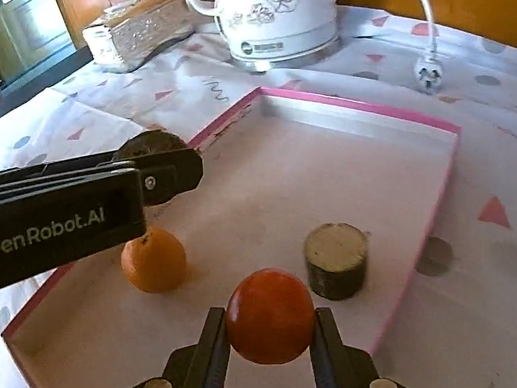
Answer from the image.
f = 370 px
Question: After rotating the image 360 degrees, does the large orange citrus fruit at (152, 259) appear to the left of the red tomato-like fruit at (271, 316)?
Answer: Yes

Question: Measuring x from the photo's centre, increasing to the left, is the large orange citrus fruit at (152, 259)'s horizontal error positive or negative?
Answer: Positive

Question: If a background remover erased everything farther away than the nearer of the red tomato-like fruit at (271, 316) and the large orange citrus fruit at (152, 259), would the red tomato-like fruit at (271, 316) survive?
Answer: Yes

Question: With equal real widths, which would appear wider in the image: the large orange citrus fruit at (152, 259) or the white ceramic electric kettle?
Answer: The large orange citrus fruit

